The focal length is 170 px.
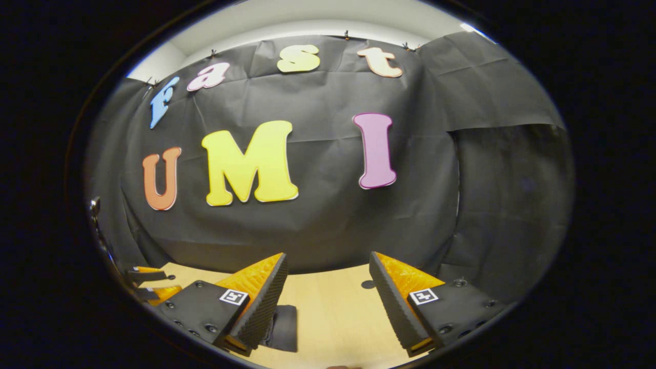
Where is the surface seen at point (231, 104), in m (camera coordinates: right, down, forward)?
(-0.408, -0.401, 0.529)

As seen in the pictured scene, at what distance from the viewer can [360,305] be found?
0.380 m

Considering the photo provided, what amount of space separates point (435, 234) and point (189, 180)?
1165 millimetres

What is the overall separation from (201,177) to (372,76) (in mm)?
914

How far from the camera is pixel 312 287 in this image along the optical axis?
52.4 centimetres

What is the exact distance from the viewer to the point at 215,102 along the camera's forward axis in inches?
20.08

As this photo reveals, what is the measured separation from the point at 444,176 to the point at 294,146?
2.244ft

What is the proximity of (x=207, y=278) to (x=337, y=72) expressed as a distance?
1.267 meters

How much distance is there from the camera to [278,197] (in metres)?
0.562

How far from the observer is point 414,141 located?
2.058 feet

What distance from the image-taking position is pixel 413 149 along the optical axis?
0.630 meters

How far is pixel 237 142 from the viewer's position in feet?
1.764

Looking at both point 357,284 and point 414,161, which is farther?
point 414,161

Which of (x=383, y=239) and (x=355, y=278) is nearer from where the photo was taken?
(x=355, y=278)

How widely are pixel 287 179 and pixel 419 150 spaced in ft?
1.872

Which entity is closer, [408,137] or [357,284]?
[357,284]

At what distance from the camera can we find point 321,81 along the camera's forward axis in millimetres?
599

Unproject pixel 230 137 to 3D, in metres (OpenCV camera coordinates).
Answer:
(-0.375, -0.224, 0.530)

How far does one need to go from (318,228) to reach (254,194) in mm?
273

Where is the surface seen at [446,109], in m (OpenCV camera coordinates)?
(0.592, -0.450, 0.591)

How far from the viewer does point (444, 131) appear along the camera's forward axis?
0.628 metres
